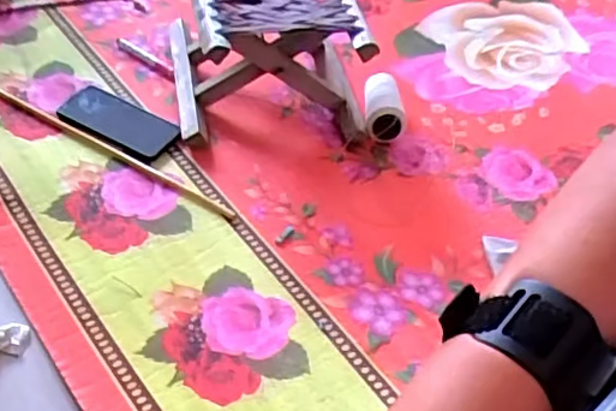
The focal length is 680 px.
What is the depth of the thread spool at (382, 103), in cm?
96.8
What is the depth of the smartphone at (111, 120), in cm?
93.3
